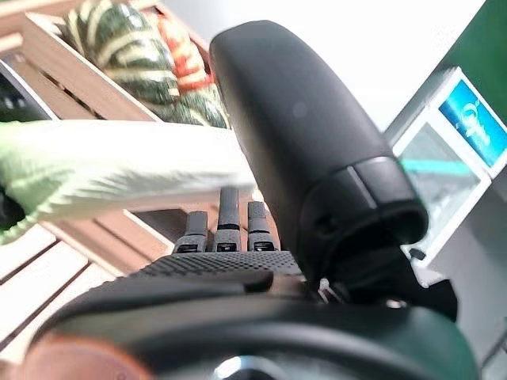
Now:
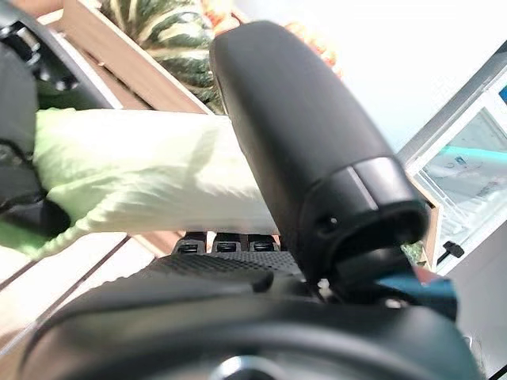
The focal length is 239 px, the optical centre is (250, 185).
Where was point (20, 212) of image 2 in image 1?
out of view
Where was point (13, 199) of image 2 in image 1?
out of view
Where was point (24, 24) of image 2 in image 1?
out of view
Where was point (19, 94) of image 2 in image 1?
out of view
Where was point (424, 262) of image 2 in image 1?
hidden
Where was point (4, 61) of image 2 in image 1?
out of view
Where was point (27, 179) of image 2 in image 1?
out of view
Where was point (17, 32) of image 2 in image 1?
out of view
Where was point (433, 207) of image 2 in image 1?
hidden
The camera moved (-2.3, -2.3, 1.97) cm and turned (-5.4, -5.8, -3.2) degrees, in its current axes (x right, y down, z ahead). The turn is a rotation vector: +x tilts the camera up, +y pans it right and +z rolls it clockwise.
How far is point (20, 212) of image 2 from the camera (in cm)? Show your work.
Same point in image 1: out of view, so can't triangulate
Depth by eye ≈ 14.2 cm
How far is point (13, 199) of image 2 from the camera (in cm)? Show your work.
Same point in image 1: out of view, so can't triangulate
Depth by eye ≈ 13.8 cm
